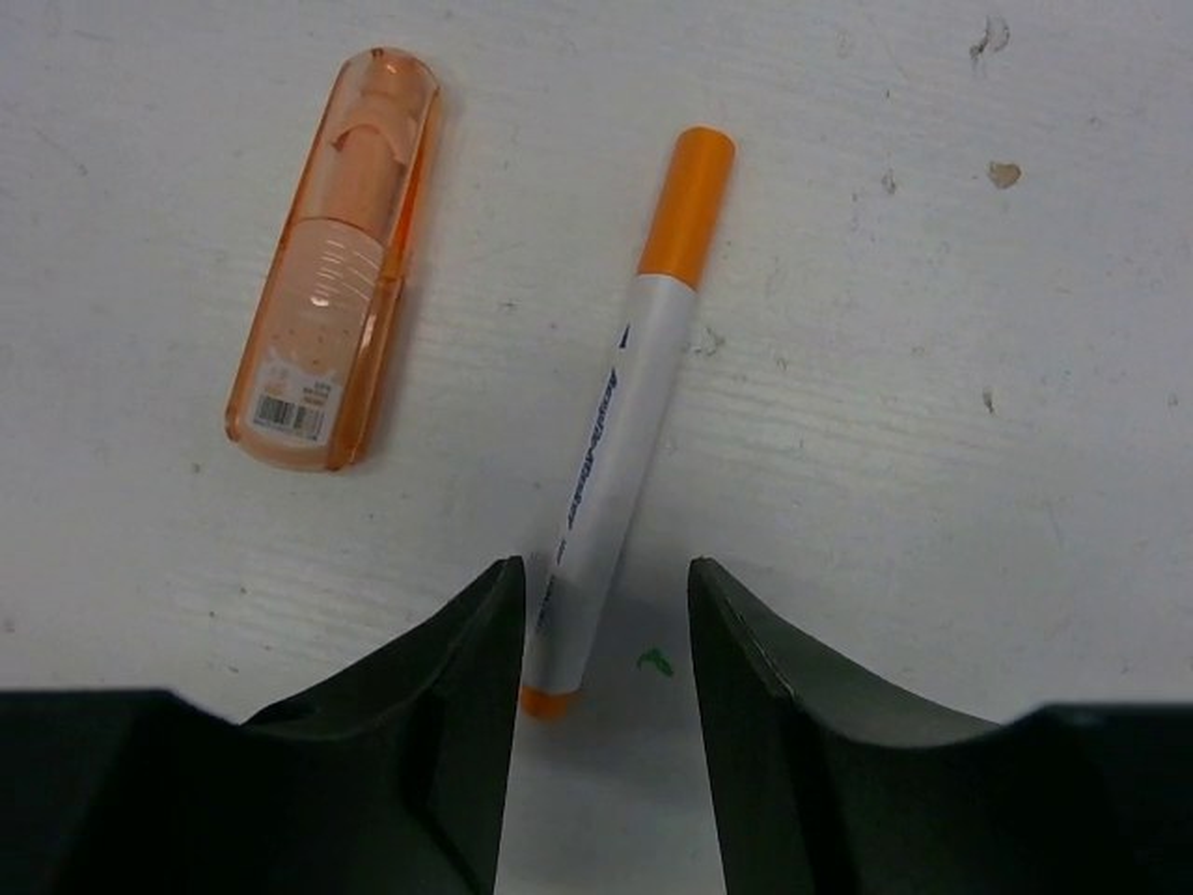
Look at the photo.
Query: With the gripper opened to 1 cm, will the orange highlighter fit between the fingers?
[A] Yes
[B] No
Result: [B] No
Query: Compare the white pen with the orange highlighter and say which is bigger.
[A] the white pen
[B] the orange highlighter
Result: [A] the white pen
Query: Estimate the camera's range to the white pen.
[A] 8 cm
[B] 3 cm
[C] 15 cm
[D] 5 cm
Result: [C] 15 cm
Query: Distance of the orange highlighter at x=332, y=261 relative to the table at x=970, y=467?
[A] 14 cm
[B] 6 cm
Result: [A] 14 cm
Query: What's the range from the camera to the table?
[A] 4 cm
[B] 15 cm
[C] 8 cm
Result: [B] 15 cm
